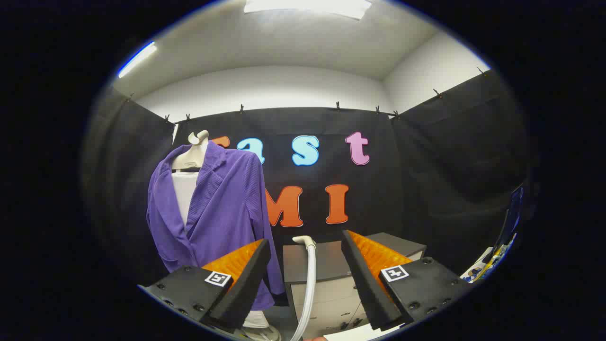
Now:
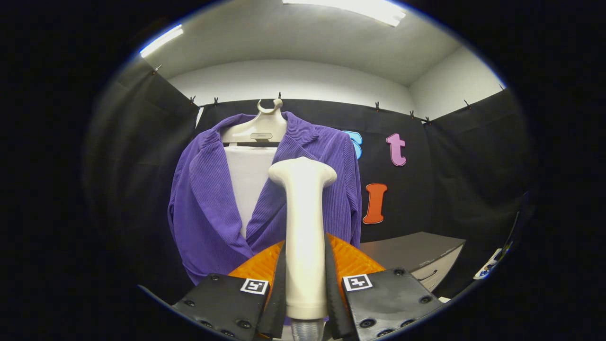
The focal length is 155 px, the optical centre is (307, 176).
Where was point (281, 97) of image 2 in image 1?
[243, 109]
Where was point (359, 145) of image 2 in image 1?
[315, 148]
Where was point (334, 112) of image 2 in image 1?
[292, 118]
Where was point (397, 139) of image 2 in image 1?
[359, 137]
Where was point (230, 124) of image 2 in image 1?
[176, 154]
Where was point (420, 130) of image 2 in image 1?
[386, 126]
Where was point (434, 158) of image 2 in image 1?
[403, 154]
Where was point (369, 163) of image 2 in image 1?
[327, 165]
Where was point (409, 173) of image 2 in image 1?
[374, 171]
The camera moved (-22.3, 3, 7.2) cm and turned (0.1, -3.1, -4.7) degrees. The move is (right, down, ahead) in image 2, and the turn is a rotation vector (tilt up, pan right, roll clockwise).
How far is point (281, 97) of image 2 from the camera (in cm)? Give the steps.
Same point in image 1: (243, 109)
Lens distortion: too large to triangulate
Depth by eye ≈ 114.1 cm
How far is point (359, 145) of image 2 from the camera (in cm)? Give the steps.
Same point in image 1: (315, 148)
Lens distortion: too large to triangulate
Depth by eye ≈ 102.8 cm
